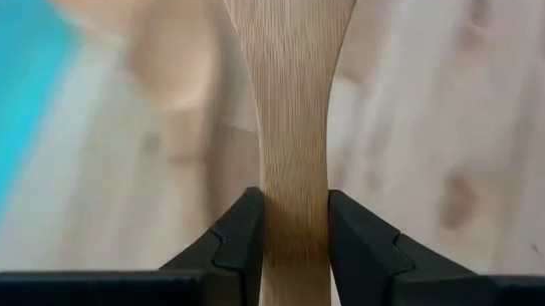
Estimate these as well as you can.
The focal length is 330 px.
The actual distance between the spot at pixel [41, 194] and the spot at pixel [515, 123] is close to 302 millimeters.
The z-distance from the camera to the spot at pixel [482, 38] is 207 millimeters.
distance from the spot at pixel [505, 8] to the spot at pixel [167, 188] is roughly 244 millimeters
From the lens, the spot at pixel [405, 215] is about 191 millimeters away.
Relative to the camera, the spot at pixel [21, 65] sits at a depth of 229 millimeters.
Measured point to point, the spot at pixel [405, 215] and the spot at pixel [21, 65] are 281 millimeters apart.
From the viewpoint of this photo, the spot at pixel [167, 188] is 205 millimeters away.
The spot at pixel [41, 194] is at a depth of 211 millimeters.
